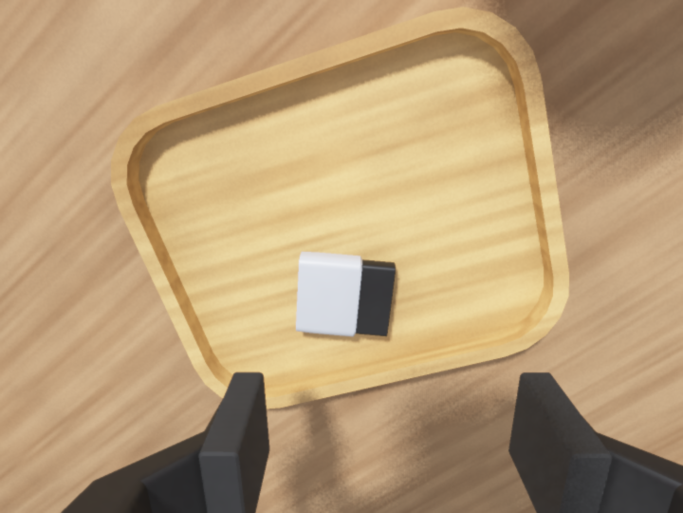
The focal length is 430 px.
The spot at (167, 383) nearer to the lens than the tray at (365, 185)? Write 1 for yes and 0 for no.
0

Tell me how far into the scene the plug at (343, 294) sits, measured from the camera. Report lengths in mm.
Its depth is about 137 millimetres.

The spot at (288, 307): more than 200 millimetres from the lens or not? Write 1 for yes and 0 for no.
0

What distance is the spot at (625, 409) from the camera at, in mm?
That's 160 millimetres.

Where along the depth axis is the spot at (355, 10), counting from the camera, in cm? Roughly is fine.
Roughly 12 centimetres.

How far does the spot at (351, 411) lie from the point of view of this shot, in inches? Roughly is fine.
I'd estimate 7 inches.

